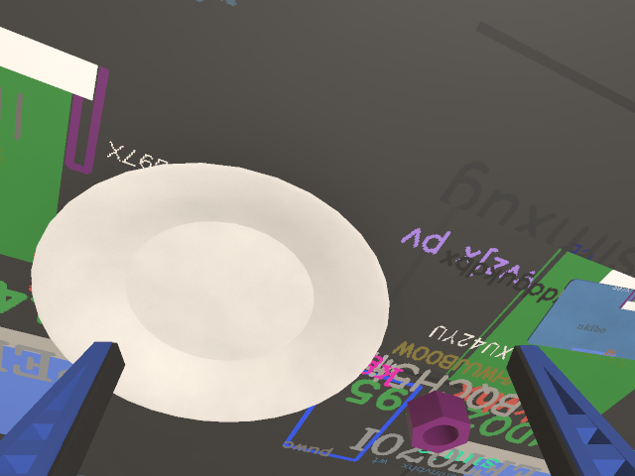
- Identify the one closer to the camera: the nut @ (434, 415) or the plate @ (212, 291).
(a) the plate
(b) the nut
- a
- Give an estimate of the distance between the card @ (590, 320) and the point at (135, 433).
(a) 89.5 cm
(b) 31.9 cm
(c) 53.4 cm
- b
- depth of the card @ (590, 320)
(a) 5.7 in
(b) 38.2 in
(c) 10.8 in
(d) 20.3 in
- c
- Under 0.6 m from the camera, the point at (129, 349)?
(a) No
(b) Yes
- b
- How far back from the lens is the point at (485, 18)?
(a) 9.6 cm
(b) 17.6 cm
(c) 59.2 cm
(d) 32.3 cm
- b
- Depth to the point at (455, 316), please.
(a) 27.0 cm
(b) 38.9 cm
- a
